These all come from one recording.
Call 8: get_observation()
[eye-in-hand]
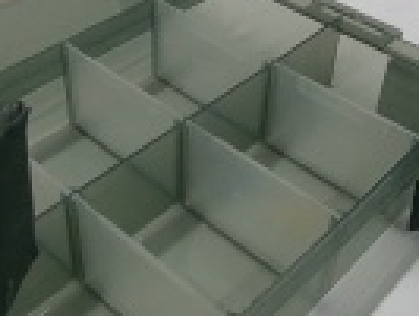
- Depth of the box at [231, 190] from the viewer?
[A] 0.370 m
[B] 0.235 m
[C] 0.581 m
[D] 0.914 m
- [B] 0.235 m
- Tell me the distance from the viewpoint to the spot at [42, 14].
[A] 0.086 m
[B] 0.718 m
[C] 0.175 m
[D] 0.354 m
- [D] 0.354 m
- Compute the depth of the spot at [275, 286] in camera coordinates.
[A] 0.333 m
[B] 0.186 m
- [B] 0.186 m
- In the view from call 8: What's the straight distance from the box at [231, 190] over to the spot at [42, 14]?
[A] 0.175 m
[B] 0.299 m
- [A] 0.175 m
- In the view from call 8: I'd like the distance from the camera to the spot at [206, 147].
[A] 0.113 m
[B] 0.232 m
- [B] 0.232 m
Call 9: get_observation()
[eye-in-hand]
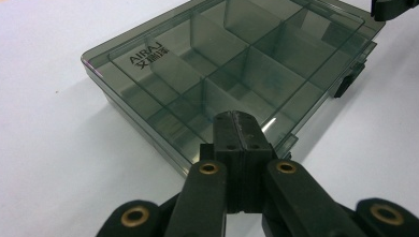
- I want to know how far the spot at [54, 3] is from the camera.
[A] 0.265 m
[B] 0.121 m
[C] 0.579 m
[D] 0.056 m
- [A] 0.265 m
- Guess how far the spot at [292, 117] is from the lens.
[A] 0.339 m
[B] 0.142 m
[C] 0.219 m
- [B] 0.142 m
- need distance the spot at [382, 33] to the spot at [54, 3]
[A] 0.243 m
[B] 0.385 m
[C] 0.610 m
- [B] 0.385 m
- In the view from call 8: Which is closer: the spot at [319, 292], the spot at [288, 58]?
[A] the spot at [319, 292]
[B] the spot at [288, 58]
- [A] the spot at [319, 292]
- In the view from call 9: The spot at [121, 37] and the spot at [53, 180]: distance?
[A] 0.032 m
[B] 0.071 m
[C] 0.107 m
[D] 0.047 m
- [C] 0.107 m
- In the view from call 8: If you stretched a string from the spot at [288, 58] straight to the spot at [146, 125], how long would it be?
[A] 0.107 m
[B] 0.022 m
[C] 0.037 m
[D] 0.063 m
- [D] 0.063 m
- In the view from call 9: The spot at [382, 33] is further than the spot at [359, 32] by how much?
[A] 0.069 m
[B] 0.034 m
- [A] 0.069 m
